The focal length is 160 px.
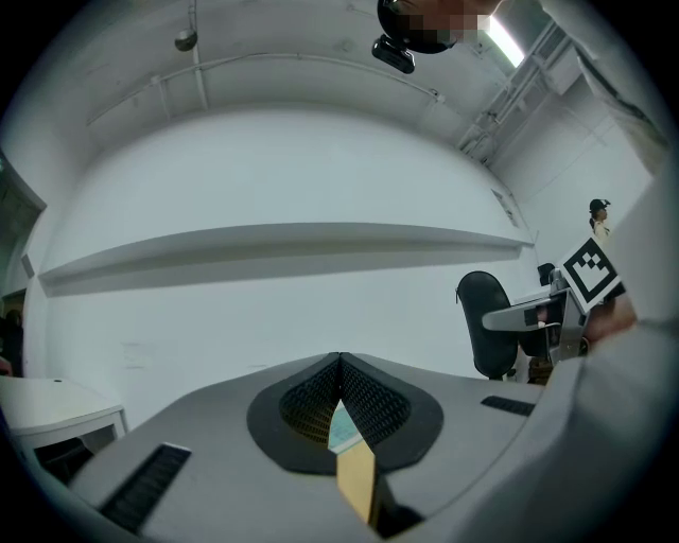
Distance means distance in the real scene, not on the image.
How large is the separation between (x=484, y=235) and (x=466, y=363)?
36.27 inches

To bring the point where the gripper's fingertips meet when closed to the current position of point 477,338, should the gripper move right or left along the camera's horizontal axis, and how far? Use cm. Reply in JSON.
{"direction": "right", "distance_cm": 19.1}

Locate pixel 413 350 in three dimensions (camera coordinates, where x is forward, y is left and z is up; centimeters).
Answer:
(68.3, -35.6, -37.4)

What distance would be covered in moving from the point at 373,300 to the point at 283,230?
50.1 centimetres

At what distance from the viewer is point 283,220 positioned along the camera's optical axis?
575 mm

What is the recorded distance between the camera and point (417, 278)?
2.733 ft

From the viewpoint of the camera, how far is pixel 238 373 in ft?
1.615

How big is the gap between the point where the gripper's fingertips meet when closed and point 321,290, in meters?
0.586

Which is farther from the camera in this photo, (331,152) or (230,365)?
(331,152)

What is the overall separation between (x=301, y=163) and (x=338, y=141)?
0.390m

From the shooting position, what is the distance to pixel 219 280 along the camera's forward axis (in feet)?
1.965

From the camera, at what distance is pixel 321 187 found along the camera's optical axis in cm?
67.3

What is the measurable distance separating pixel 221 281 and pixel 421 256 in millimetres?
1057

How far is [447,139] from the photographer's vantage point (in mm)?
1562

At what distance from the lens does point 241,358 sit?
1.692 ft

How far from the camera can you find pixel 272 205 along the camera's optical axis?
58.5 cm

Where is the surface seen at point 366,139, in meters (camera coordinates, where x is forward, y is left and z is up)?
(0.964, -0.202, 0.976)

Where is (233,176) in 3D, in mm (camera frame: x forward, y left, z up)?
(599, 486, 447)

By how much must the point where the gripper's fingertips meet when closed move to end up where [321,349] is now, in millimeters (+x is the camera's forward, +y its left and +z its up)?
(492, 75, -254)

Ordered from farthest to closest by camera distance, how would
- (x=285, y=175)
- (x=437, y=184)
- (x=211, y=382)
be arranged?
(x=437, y=184)
(x=285, y=175)
(x=211, y=382)

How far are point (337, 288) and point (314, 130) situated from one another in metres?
1.062

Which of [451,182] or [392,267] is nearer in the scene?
[392,267]

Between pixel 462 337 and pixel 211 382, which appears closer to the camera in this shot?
pixel 211 382

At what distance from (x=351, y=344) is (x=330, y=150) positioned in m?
1.042

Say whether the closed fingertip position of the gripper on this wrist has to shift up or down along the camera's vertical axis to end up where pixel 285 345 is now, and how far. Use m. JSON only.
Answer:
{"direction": "down", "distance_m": 0.230}

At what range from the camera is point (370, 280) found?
0.760 metres

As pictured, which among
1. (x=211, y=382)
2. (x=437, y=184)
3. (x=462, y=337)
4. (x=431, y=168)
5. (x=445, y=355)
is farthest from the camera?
(x=431, y=168)
